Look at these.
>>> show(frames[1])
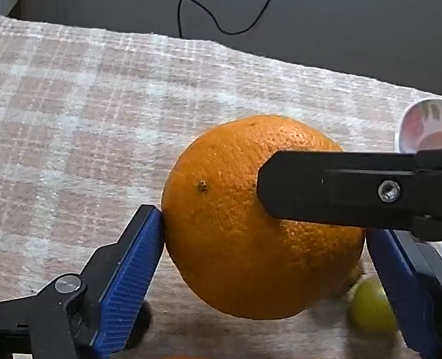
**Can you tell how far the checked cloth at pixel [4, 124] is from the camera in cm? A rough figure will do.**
~19 cm

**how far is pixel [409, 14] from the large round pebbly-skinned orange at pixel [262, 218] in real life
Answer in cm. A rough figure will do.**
~60 cm

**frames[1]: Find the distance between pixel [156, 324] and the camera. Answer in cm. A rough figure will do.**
~16 cm

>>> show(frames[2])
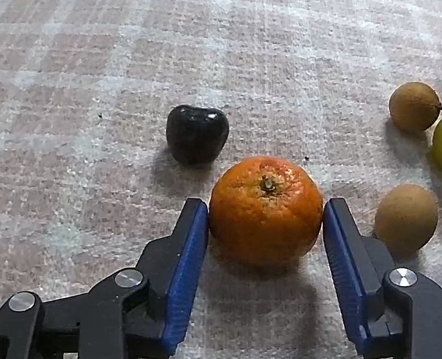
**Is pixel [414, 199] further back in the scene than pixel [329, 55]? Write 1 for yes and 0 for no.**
0

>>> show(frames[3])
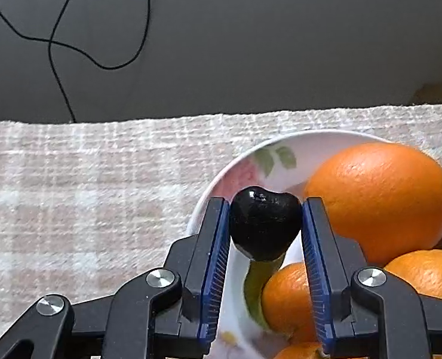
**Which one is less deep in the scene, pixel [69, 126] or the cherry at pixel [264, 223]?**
the cherry at pixel [264, 223]

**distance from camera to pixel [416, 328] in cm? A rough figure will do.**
~6 cm

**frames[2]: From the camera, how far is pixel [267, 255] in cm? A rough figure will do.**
~12 cm

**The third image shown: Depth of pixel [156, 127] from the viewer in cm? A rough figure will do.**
~24 cm

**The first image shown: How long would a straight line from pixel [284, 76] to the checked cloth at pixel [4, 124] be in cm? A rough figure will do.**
~20 cm

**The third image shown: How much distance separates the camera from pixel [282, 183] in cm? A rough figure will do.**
~20 cm

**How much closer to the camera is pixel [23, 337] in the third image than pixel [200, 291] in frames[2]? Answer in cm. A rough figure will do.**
6 cm

